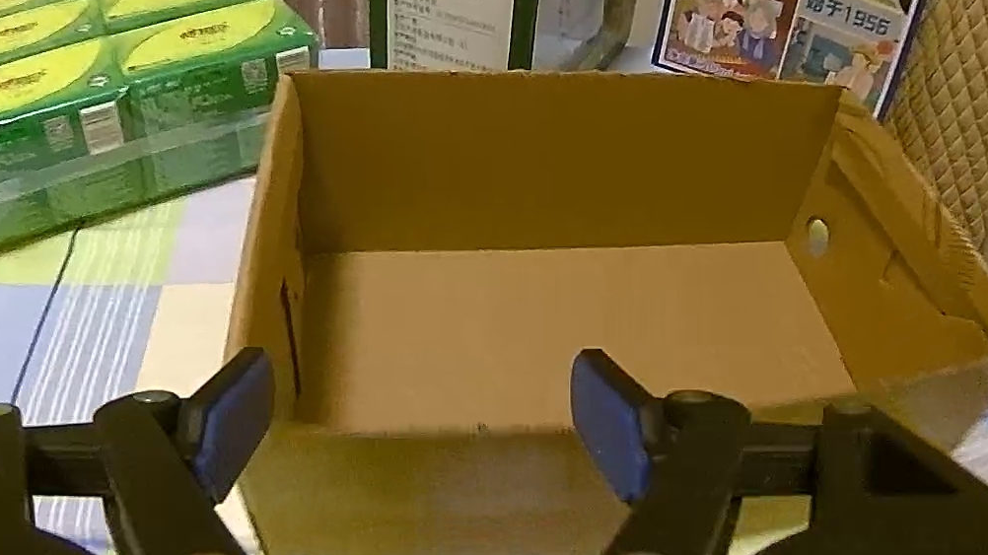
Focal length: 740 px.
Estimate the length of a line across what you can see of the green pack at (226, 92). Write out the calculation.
Physical size ≈ 11.5 cm
Edge pixels: (205, 12), (247, 170)
Apparent size = √((247 − 205)² + (170 − 12)²) = 163 px
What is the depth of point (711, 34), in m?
0.614
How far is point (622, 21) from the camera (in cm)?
64.6
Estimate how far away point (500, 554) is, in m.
0.278
